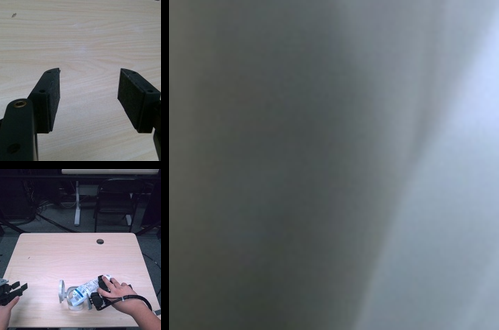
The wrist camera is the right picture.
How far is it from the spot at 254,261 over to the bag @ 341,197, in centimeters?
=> 1.1
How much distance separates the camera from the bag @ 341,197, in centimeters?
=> 5.0
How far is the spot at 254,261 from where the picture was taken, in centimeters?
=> 5.5
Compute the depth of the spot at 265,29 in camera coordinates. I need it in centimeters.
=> 4.4
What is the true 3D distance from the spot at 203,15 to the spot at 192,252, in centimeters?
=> 2.3
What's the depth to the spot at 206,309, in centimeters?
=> 6.0
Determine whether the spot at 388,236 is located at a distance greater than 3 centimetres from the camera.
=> yep
